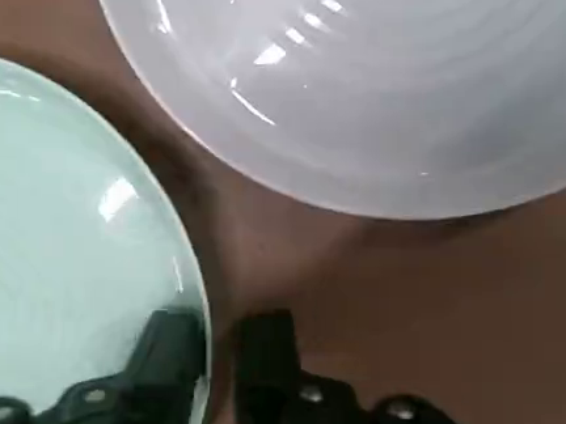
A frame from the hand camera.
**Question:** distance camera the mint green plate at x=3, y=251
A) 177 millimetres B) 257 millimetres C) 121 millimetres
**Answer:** A)

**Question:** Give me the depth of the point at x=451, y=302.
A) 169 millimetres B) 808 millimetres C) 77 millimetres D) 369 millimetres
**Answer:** A)

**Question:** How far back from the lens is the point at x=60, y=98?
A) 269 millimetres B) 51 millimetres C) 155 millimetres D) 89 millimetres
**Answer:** C)

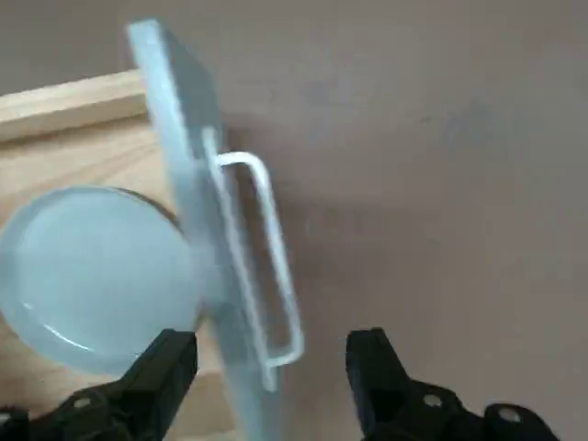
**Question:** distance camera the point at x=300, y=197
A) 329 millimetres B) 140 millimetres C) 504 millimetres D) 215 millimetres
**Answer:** C)

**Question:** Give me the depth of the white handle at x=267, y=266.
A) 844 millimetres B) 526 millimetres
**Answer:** B)

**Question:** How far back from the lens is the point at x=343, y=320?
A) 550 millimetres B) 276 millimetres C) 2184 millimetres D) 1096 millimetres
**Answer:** A)

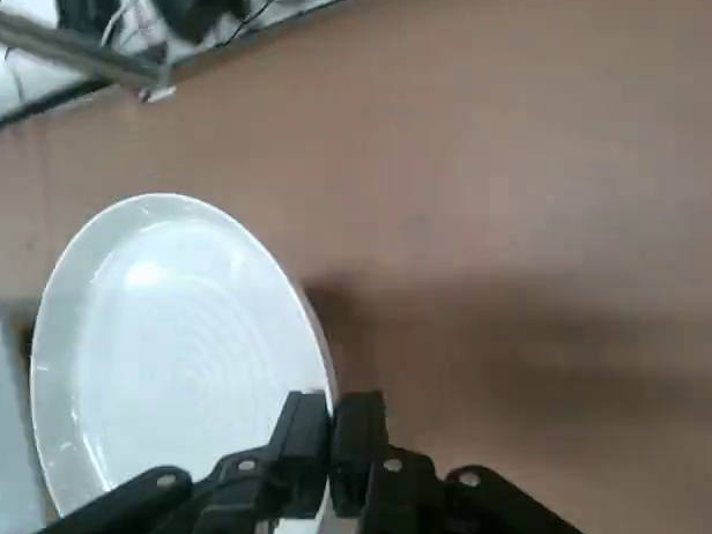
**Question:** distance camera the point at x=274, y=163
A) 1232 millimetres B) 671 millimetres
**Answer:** B)

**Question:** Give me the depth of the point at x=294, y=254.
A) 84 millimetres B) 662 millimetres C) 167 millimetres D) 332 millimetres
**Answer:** B)

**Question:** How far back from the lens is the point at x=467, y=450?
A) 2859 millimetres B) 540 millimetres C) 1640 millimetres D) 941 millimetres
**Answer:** B)

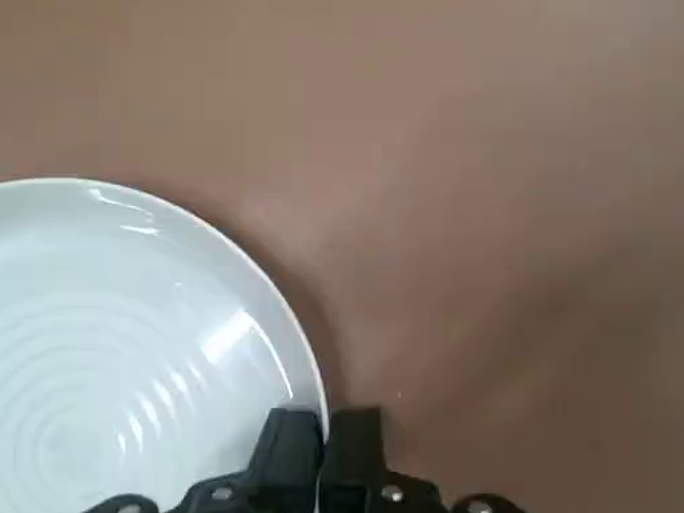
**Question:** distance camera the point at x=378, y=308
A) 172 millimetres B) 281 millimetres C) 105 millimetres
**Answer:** A)

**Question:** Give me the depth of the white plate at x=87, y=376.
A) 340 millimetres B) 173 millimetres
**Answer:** B)

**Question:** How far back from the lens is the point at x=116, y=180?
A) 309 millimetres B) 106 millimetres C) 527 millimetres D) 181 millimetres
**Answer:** D)

